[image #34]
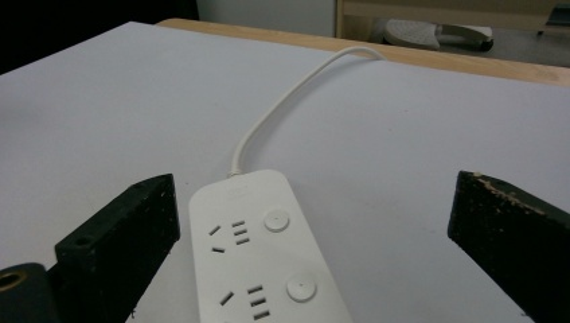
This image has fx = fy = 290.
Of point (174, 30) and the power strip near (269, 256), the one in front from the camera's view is the power strip near (269, 256).
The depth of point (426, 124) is 27.4 cm.
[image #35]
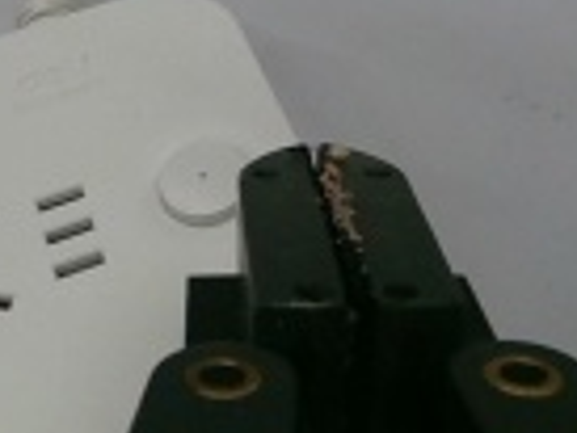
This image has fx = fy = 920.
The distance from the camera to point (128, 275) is 13.6 cm.
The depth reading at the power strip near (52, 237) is 14.0 cm.
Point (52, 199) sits 14.3 cm from the camera.
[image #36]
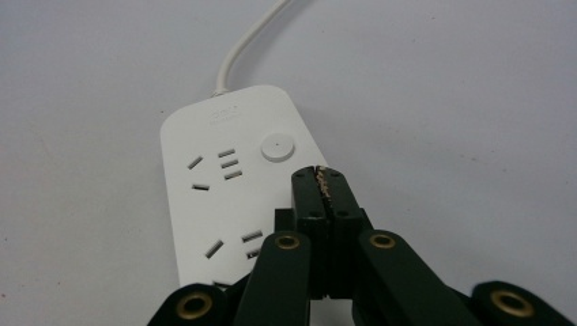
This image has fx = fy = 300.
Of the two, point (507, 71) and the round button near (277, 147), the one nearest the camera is the round button near (277, 147).
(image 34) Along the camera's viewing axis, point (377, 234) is 19.4 cm out.
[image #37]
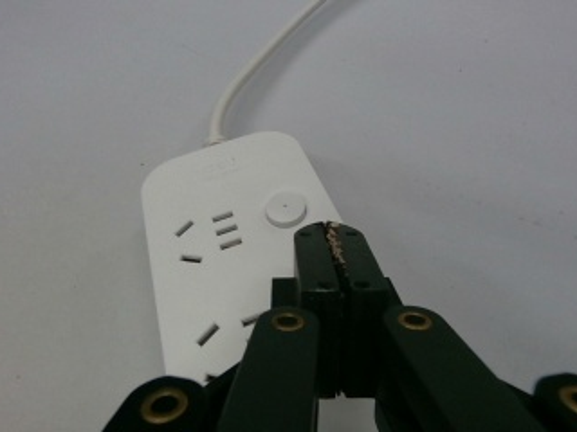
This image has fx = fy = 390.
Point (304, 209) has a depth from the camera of 13.8 cm.
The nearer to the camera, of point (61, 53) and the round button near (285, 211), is the round button near (285, 211).
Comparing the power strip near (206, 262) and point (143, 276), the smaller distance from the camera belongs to the power strip near (206, 262).
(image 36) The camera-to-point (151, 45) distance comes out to 24.3 cm.
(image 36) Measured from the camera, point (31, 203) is 16.2 cm away.
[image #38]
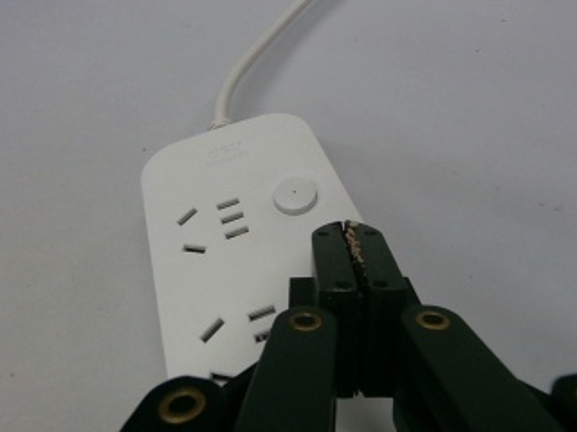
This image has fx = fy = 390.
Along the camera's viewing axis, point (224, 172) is 14.3 cm out.
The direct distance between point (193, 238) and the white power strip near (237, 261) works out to 1.8 cm.
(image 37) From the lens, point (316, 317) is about 7.1 cm away.
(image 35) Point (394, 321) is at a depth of 7.7 cm.
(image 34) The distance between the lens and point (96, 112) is 33.9 cm.
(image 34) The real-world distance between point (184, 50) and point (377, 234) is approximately 40.6 cm.
